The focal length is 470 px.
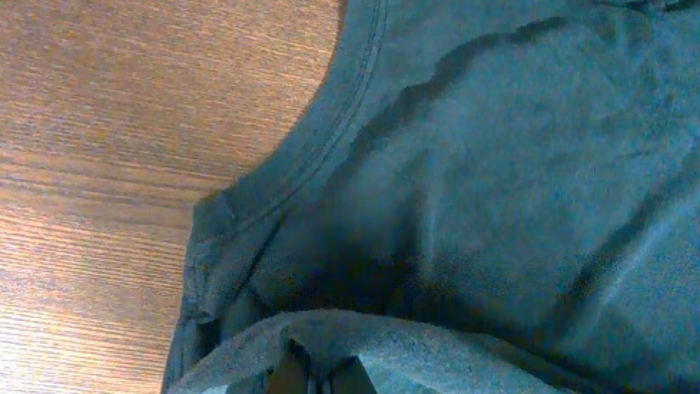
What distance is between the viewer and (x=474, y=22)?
0.288 meters

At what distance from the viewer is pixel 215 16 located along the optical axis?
0.254 metres

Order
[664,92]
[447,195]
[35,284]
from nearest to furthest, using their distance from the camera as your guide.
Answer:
[35,284], [447,195], [664,92]

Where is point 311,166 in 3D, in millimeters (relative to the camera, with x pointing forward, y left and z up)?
(264, 22, 17)

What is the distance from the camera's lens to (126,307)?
9.32 inches

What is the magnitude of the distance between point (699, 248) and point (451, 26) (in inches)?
8.98

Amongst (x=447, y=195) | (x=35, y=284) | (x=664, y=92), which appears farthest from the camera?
(x=664, y=92)

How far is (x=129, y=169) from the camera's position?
0.786 ft

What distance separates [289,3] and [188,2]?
5.7cm

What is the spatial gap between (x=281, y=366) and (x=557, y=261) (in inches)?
10.48

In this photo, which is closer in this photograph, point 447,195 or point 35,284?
point 35,284

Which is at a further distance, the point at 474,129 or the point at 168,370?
the point at 474,129

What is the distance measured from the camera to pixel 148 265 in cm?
24.0

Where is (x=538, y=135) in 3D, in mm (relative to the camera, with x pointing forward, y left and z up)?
(296, -118, 39)

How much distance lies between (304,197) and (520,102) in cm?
14.6

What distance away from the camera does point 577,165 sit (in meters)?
0.303

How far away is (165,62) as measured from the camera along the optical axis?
246mm

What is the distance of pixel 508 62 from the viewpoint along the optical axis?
28.8 centimetres

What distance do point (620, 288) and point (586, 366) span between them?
5.4 cm

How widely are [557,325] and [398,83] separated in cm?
18.1

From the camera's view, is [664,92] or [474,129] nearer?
[474,129]

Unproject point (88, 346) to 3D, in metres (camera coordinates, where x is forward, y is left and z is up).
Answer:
(0.231, 0.134, -0.076)

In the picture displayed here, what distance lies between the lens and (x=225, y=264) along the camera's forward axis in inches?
9.71
